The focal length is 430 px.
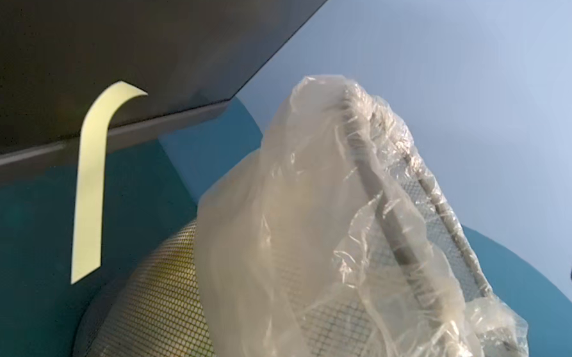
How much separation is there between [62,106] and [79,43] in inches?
1.27

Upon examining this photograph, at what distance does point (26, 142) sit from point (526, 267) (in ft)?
1.850

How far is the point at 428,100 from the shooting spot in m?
0.524

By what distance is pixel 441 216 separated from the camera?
0.403 metres

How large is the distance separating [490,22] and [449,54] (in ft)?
0.168

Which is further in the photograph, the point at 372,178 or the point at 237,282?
the point at 237,282

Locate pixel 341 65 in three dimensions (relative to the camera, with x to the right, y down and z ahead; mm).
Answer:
(68, -135, 539)

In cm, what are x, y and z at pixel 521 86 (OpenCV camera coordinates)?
(26.0, -9.9, 49.3)

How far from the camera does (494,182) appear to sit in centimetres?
53.3

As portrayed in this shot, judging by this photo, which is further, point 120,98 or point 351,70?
point 351,70

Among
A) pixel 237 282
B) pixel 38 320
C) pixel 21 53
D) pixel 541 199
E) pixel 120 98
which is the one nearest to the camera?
pixel 21 53

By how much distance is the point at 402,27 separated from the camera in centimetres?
50.4

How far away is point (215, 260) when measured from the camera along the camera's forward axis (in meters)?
0.246

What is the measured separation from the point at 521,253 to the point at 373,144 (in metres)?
0.416

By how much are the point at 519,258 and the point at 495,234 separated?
3.7 centimetres

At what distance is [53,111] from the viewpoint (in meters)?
0.149

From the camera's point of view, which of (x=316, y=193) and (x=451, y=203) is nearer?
(x=316, y=193)

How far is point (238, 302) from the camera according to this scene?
0.754ft

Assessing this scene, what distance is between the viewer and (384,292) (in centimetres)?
19.6

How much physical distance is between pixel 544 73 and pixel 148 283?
17.79 inches

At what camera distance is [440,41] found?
0.498 metres

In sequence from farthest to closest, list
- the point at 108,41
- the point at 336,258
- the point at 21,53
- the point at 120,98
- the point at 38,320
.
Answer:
the point at 38,320
the point at 336,258
the point at 120,98
the point at 108,41
the point at 21,53

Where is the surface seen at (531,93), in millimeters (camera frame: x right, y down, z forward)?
(270, -92, 492)
